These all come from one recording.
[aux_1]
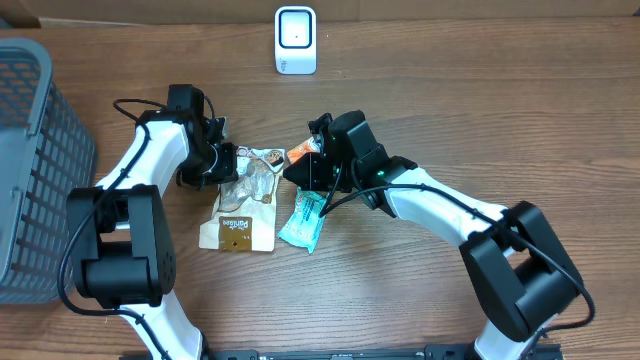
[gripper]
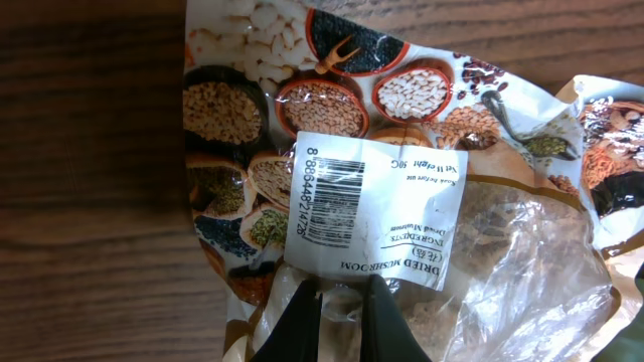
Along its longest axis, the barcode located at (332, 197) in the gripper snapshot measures 0.9 inches.
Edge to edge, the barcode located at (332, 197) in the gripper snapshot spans 0.4 inches.
